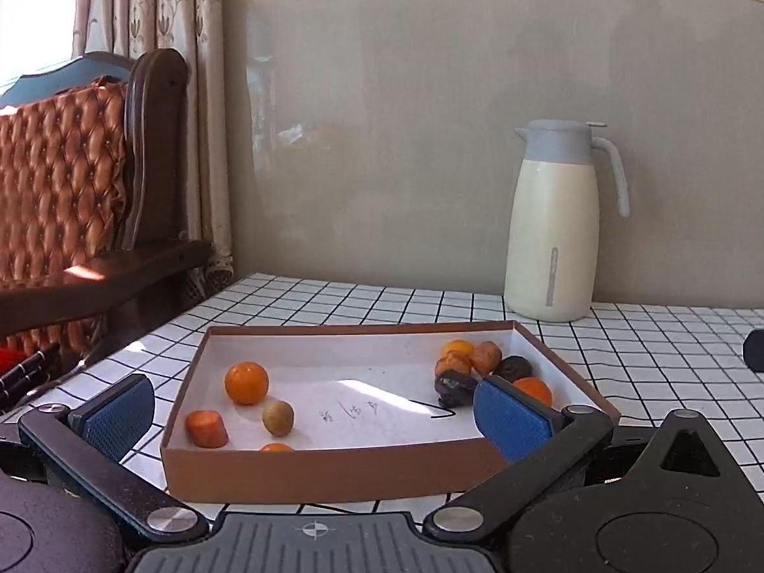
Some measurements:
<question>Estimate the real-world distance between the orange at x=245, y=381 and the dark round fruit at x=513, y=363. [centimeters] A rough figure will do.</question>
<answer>Around 26 centimeters.</answer>
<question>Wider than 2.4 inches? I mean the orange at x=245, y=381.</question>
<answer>No.</answer>
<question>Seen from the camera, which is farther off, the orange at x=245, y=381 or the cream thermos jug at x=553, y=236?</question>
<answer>The cream thermos jug.</answer>
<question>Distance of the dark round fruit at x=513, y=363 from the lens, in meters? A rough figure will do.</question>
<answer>Around 0.44 meters.</answer>
